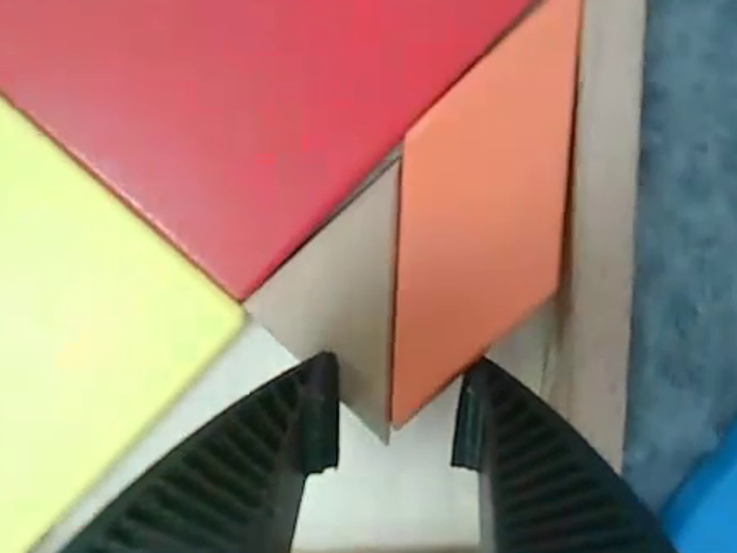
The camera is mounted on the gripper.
Prompt: I want to know how far the orange parallelogram located at (x=486, y=199) is from the camera. Use m. Answer in JSON.
Response: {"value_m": 0.126}

Prompt: Report the depth value at the spot at pixel (x=441, y=211). Use m. Answer in JSON.
Response: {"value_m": 0.127}

Prompt: What is the direct line distance between the spot at pixel (x=395, y=111) and the tray located at (x=617, y=199)? Use m. Answer in JSON.
Response: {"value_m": 0.042}

Prompt: Estimate the camera's range to the blue triangle located at (x=731, y=501). Use m. Answer in JSON.
Response: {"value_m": 0.132}

Prompt: How far does the orange parallelogram located at (x=486, y=199) sit from the yellow triangle located at (x=38, y=265)? Use m. Answer in JSON.
Response: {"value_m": 0.084}

Prompt: Could you estimate how far the yellow triangle located at (x=38, y=265) is from the camera? Use m. Answer in JSON.
Response: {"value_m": 0.141}

Prompt: how much farther is the tray located at (x=617, y=199) compared to the spot at pixel (x=217, y=441)
Use m. Answer in JSON.
Response: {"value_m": 0.024}

Prompt: Along the viewing direction, how far away is the spot at pixel (x=395, y=111)? Use m. Answer in JSON.
Response: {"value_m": 0.127}

